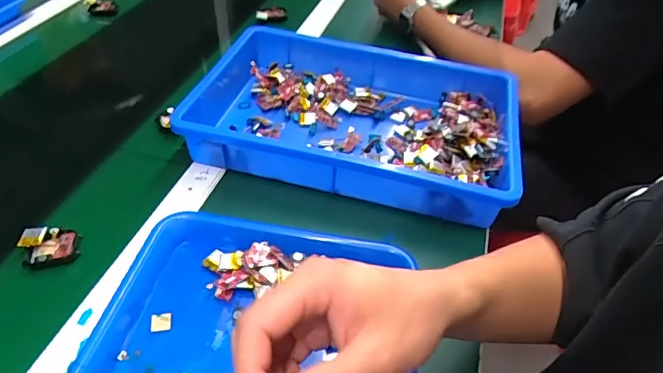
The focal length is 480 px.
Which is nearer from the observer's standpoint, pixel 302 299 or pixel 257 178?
pixel 302 299

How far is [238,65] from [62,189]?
1.055 m

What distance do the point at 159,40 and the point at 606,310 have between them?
47.24 inches

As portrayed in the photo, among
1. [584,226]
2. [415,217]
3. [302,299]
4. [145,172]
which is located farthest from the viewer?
[145,172]

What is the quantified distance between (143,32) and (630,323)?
1203 millimetres

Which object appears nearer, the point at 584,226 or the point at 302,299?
the point at 302,299

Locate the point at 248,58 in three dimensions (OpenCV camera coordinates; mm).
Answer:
(-116, -178, 667)

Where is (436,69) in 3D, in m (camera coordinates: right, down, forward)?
(0.139, -0.155, 0.635)

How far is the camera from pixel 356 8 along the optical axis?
826 millimetres

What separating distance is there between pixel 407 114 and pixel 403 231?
186 millimetres

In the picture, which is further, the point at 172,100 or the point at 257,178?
the point at 172,100

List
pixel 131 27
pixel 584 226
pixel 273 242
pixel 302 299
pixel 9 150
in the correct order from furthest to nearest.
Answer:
pixel 9 150 → pixel 131 27 → pixel 273 242 → pixel 584 226 → pixel 302 299

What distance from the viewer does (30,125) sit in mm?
1327

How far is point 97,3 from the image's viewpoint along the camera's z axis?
80.4 centimetres

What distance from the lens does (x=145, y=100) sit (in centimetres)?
138.1

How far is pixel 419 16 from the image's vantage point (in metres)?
0.762

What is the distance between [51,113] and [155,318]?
3.803 feet

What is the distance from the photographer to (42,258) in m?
0.442

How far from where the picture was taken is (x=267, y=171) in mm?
527

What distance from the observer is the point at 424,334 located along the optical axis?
0.249 m

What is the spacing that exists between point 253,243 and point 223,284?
0.050 metres

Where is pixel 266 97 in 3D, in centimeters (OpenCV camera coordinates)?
(-8.6, -11.7, 63.6)

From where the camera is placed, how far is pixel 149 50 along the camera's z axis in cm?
124.9
